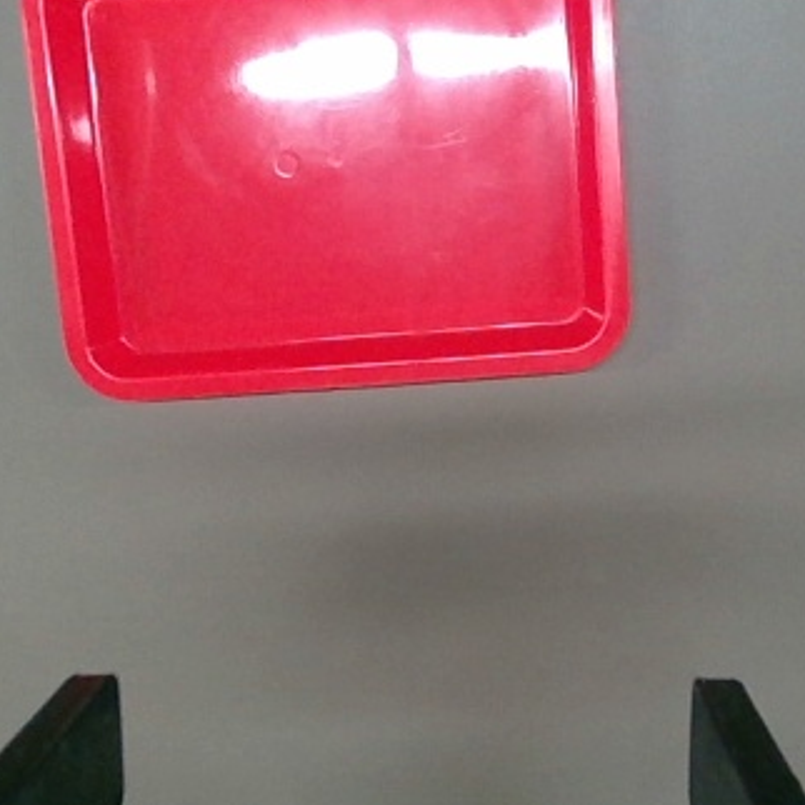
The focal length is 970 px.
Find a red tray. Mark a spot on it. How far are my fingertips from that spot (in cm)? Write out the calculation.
Where the fingertips would meet: pixel (409, 699), depth: about 16.4 cm
Red tray: pixel (331, 133), depth: about 58.1 cm
Forward = object depth - fingertip depth = 58.1 - 16.4 = 41.7 cm
Right of the fingertips: about -7.3 cm
Down from the fingertips: about -18.2 cm
Straight-line distance = sqrt(forward^2 + right^2 + down^2) = sqrt(41.7^2 + (-7.3)^2 + (-18.2)^2) = 46.1 cm
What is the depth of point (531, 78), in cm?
57.2
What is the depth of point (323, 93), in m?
0.577
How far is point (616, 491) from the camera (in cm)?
61.5
